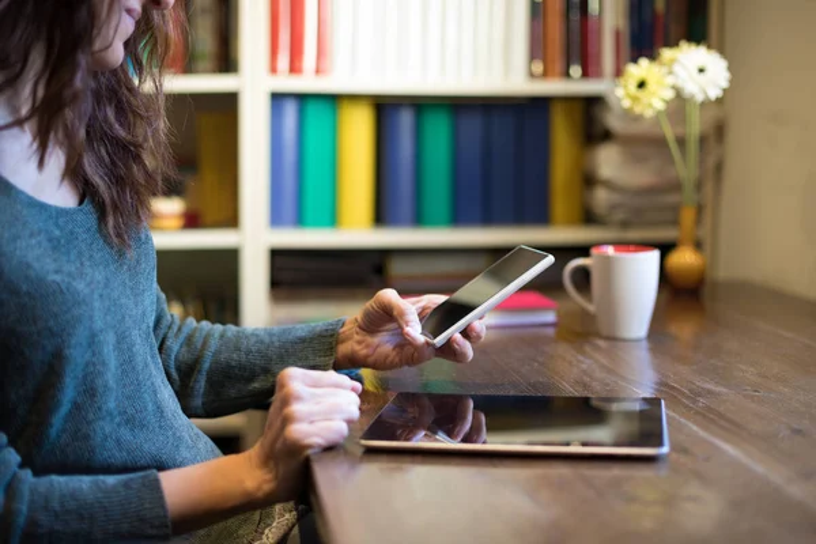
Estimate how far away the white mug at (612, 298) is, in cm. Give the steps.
Endpoints: (562, 281), (659, 281)
Actual size ≈ 12.7 cm
Size in pixels = 659 − 562 = 97 px
Focal length ≈ 1030 px
Depth = focal length × actual size ÷ size in pixels = 1030 × 12.7 ÷ 97 = 134.9 cm
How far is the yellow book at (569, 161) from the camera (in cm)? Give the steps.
Endpoints: (567, 98), (566, 225)
Actual size ≈ 26.3 cm
Size in pixels = √((567 − 566)² + (225 − 98)²) = 127 px
Depth = focal length × actual size ÷ size in pixels = 1030 × 26.3 ÷ 127 = 213.3 cm
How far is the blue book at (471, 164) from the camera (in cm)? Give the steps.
Endpoints: (469, 104), (469, 225)
Actual size ≈ 24.7 cm
Size in pixels = 225 − 104 = 121 px
Depth = focal length × actual size ÷ size in pixels = 1030 × 24.7 ÷ 121 = 210.3 cm
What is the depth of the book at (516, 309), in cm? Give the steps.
Endpoints: (484, 317), (557, 313)
Actual size ≈ 10.6 cm
Size in pixels = √((557 − 484)² + (317 − 313)²) = 73 px
Depth = focal length × actual size ÷ size in pixels = 1030 × 10.6 ÷ 73 = 149.6 cm
